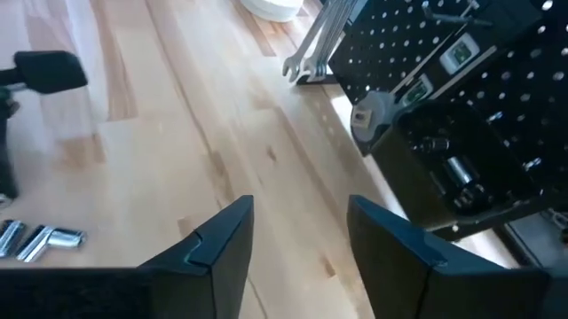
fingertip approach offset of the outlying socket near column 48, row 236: 3.6 in
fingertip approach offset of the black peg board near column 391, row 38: 11.0 in
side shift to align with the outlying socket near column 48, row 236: 7.6 in to the left
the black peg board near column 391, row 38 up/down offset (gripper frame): 2.7 in up
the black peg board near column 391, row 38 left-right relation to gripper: Right
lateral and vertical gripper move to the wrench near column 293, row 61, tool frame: 0.1 in to the right, then 1.6 in up
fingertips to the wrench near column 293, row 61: 10.7 in
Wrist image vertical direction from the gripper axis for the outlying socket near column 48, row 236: Down
